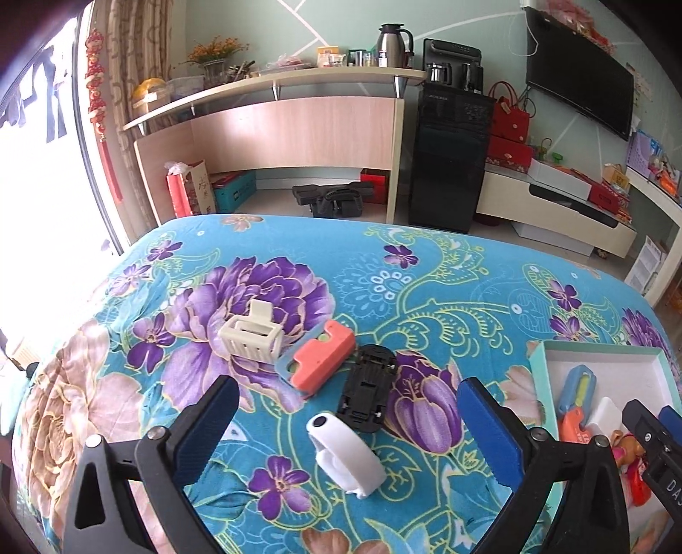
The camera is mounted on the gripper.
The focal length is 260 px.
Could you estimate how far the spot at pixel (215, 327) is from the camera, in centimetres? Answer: Approximately 24.4cm.
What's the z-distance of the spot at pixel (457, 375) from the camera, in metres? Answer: Approximately 0.211m.
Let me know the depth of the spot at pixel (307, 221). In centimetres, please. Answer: Approximately 39.1cm.
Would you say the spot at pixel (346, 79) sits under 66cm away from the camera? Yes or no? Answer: No.
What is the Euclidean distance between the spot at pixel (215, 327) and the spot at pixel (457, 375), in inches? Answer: Approximately 9.4in.
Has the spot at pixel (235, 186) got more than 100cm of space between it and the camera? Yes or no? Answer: Yes.
